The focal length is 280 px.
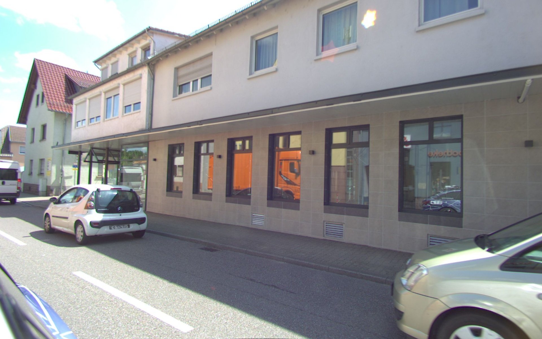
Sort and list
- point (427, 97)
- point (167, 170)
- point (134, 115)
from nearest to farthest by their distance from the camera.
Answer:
point (427, 97), point (167, 170), point (134, 115)

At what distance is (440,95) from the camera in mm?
5685

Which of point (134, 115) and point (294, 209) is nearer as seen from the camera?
point (294, 209)

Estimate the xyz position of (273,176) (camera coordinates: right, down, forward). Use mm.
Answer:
(223, 245, 8692)

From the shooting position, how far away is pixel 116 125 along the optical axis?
1490cm

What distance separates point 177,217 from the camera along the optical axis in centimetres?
1127

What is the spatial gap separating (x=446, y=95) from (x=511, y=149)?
1477mm

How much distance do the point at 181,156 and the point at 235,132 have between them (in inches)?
133

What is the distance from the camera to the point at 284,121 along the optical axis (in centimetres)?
804

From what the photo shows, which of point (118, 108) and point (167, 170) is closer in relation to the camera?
point (167, 170)

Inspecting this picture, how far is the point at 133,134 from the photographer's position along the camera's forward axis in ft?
37.3

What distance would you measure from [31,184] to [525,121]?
33.7m

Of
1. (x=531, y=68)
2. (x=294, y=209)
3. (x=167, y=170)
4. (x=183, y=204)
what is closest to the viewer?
(x=531, y=68)

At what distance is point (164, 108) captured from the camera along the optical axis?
12.5 meters

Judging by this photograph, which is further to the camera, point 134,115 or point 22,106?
point 22,106

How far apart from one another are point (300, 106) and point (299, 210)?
2857 mm

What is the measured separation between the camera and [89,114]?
17.4m

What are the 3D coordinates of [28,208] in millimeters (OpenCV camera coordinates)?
(-13222, 2141, 15606)

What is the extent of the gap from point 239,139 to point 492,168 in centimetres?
682

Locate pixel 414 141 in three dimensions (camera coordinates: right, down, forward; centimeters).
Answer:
(325, -57, 619)

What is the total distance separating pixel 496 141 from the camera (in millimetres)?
5208

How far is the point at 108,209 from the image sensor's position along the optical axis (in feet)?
21.4

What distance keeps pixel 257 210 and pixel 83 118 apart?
50.7 feet
